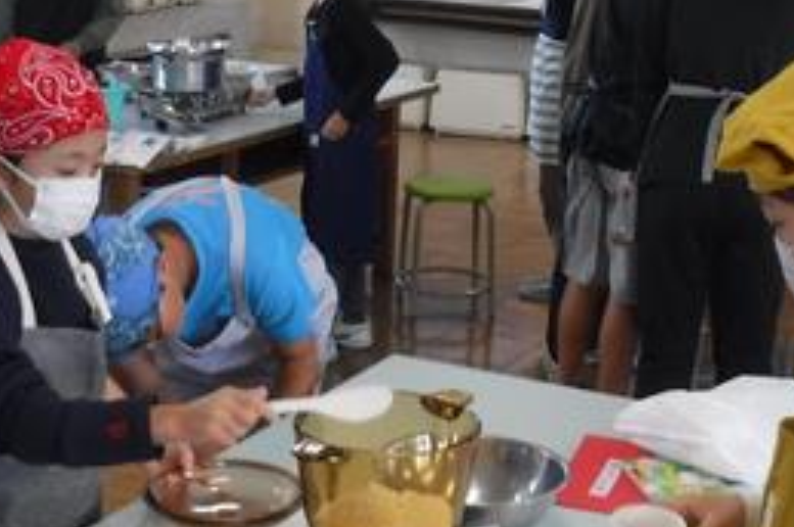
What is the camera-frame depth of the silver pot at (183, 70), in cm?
503.5
